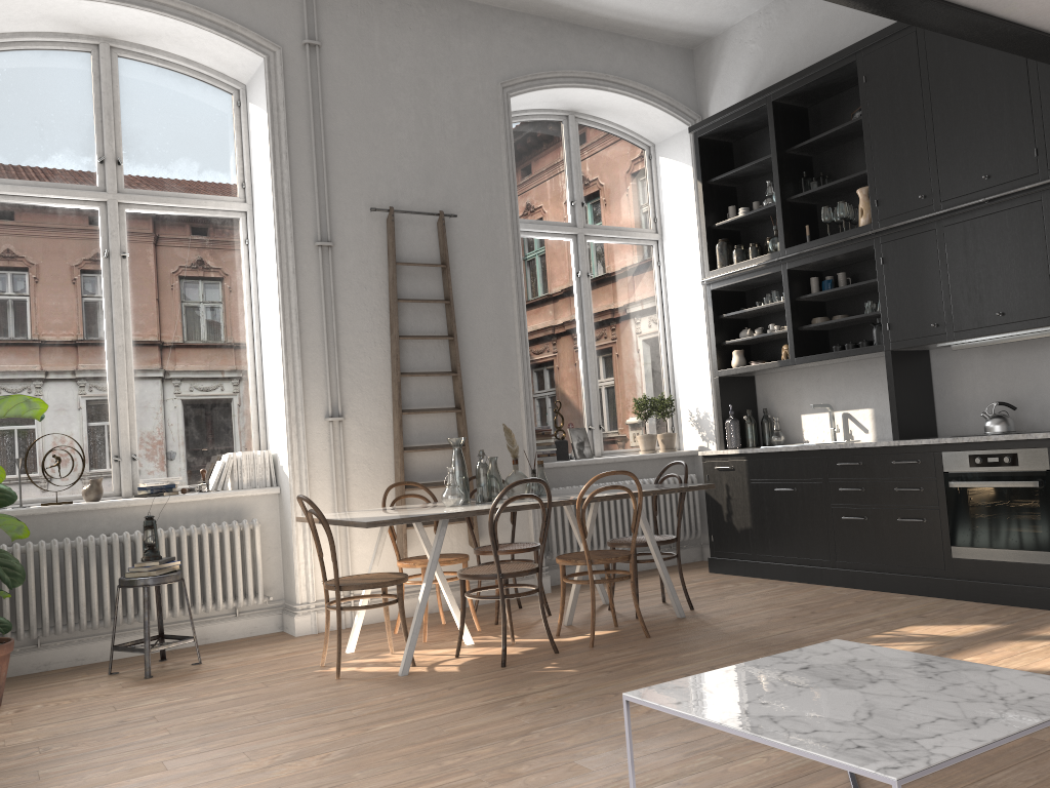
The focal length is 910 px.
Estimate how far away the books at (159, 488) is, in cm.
569.9
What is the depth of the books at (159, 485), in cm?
569.1
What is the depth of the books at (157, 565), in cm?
514.4
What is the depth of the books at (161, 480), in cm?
571.9
